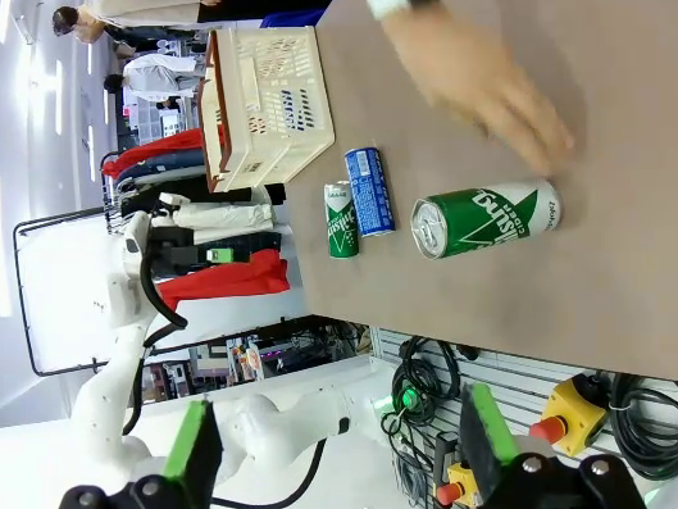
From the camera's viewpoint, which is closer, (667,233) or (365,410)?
(667,233)

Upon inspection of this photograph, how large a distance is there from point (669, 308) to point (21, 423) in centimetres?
360.0

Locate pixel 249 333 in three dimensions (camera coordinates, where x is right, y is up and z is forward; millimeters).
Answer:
(-562, -495, 2824)

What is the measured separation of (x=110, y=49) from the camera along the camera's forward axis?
6.278m

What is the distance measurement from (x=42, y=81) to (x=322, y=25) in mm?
5059

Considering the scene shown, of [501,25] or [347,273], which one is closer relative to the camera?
[501,25]

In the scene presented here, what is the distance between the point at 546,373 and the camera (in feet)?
2.036

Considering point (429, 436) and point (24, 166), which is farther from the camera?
point (24, 166)

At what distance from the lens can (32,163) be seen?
387.0 centimetres

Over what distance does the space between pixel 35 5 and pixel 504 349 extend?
5624mm

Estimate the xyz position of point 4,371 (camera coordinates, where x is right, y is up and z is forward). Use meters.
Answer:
(-2.341, -0.798, 2.554)

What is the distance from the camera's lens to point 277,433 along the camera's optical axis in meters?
0.911

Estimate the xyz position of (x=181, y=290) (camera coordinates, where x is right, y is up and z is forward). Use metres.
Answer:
(-0.813, -0.183, 2.287)

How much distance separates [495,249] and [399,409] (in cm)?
63.2

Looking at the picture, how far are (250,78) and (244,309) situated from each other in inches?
84.47

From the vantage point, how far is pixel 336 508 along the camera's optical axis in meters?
1.874

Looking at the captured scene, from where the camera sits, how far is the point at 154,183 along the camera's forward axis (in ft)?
6.788

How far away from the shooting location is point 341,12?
72.6 cm

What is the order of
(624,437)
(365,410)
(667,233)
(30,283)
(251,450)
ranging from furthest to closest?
1. (30,283)
2. (365,410)
3. (251,450)
4. (624,437)
5. (667,233)

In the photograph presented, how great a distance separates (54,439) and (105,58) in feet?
21.022

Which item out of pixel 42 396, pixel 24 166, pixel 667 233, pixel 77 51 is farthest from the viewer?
pixel 77 51

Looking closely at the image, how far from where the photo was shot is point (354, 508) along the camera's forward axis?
6.222ft

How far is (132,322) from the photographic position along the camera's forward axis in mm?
807
